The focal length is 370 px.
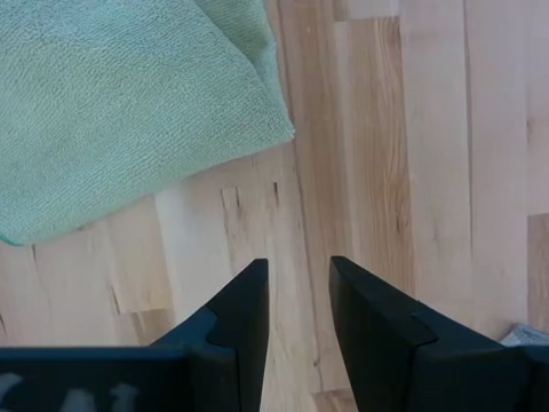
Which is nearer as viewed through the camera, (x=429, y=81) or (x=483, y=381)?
(x=483, y=381)

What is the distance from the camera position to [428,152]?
259 mm

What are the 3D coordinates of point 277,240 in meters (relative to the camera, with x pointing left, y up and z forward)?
(-0.002, -0.024, 0.258)

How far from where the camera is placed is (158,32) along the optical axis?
0.200 meters

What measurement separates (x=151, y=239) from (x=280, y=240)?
8.8 cm

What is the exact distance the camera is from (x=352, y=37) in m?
0.243

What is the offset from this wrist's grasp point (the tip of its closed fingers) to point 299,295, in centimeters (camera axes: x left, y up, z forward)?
(-1.1, -4.4, 15.6)

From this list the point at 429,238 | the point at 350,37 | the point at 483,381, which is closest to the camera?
the point at 483,381

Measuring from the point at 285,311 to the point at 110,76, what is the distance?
0.620 ft

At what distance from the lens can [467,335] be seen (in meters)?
0.062

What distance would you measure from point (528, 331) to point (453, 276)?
0.249 feet

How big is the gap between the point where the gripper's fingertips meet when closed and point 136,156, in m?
0.145

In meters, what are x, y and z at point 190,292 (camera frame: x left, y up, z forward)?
(0.059, -0.061, 0.257)

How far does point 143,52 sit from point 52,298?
176mm

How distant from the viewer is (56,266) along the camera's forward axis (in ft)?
0.806

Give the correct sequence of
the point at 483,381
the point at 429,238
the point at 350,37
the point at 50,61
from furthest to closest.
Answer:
1. the point at 429,238
2. the point at 350,37
3. the point at 50,61
4. the point at 483,381

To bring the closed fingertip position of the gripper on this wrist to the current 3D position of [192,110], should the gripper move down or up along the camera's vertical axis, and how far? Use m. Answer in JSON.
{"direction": "up", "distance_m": 0.074}

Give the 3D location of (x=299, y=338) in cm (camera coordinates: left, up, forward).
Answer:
(-1.8, -9.7, 27.0)

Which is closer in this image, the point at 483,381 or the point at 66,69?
the point at 483,381

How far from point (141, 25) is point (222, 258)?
15.0cm

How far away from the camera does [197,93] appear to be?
0.205 metres

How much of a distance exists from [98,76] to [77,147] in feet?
0.148

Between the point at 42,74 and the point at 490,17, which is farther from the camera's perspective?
the point at 490,17

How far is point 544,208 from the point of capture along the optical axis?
27.4cm

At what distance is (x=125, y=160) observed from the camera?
0.216 meters

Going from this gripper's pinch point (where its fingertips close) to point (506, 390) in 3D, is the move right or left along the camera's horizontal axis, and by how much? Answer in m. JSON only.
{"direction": "right", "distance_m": 0.018}

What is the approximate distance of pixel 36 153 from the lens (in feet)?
0.729
